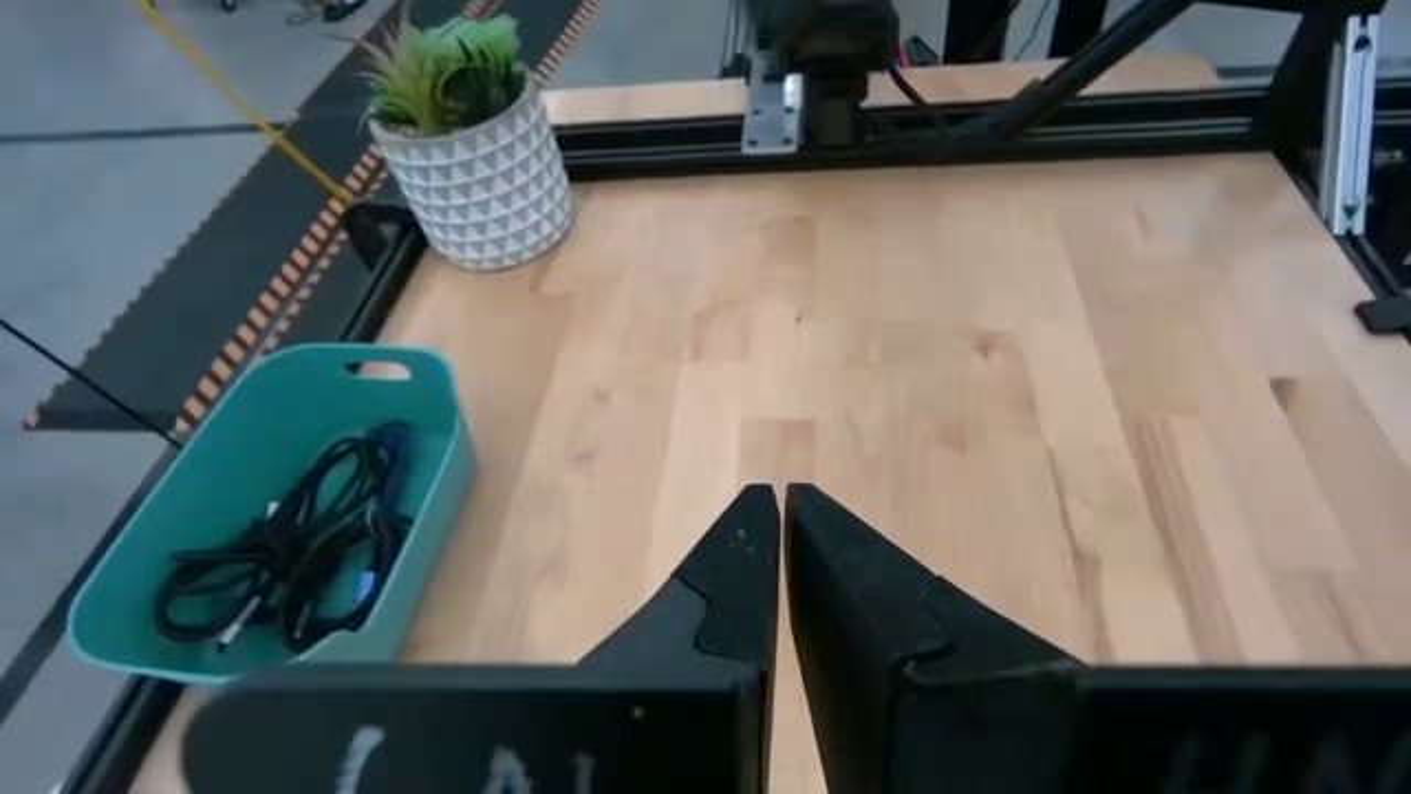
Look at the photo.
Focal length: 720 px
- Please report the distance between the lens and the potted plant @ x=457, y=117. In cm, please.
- approximately 52.1 centimetres
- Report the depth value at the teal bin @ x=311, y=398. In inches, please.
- approximately 18.1 inches
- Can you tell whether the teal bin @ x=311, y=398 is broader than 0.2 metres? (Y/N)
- N
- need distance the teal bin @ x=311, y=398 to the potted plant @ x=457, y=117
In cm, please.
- approximately 22.7 centimetres
